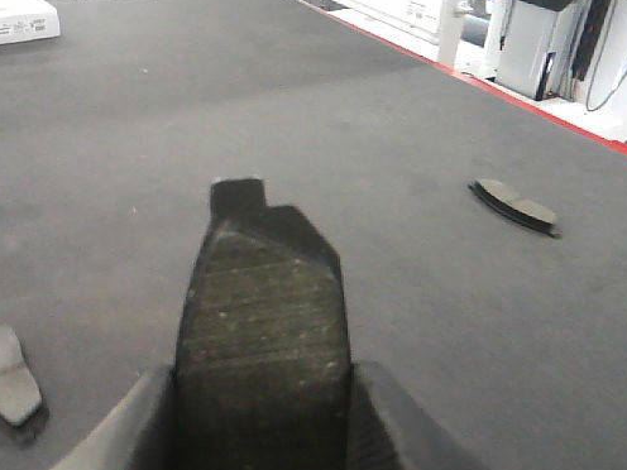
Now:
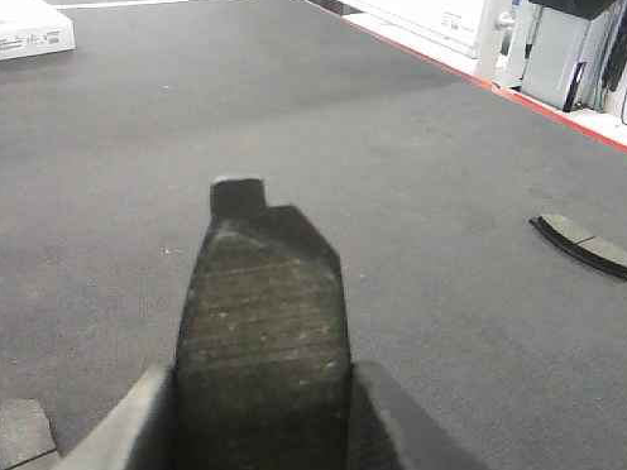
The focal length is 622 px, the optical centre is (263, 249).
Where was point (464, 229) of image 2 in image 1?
[408, 193]
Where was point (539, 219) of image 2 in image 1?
[475, 183]
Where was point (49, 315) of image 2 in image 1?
[25, 261]
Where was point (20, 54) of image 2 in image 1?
[8, 41]
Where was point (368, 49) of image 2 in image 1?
[339, 37]
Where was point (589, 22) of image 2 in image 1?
[557, 13]
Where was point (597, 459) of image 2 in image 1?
[498, 375]
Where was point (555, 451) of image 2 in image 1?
[462, 369]
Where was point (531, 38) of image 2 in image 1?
[504, 30]
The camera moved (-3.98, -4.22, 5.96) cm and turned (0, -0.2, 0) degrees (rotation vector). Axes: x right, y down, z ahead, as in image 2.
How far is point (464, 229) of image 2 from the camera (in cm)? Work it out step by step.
Match in image 1: (408, 193)
Lens distortion: small
Corrected for the turn = (408, 193) rotated by (0, 0.2, 0) degrees = (410, 193)
Disparity in x = 410 - 464 = -54 px
Pixels from centre = 410 - 263 = 147 px
Depth = (focal length · move right - pixels from centre · move ahead) / disparity = (622 · (-3.98) - 147 · 5.96) / (-54) = (-2475.56 - 876.12) / (-54) = -3351.68 / (-54) = 62.1 cm
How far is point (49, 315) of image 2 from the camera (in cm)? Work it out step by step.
Match in image 1: (25, 261)
Lens distortion: small
Corrected for the turn = (25, 261) rotated by (0, 0.2, 0) degrees = (27, 261)
Disparity in y = 261 - 315 = -54 px
Pixels from centre = 261 - 249 = 12 px
Depth = (focal length · move down - pixels from centre · move ahead) / disparity = (622 · (-4.22) - 12 · 5.96) / (-54) = (-2624.84 - 71.52) / (-54) = -2696.36 / (-54) = 49.9 cm
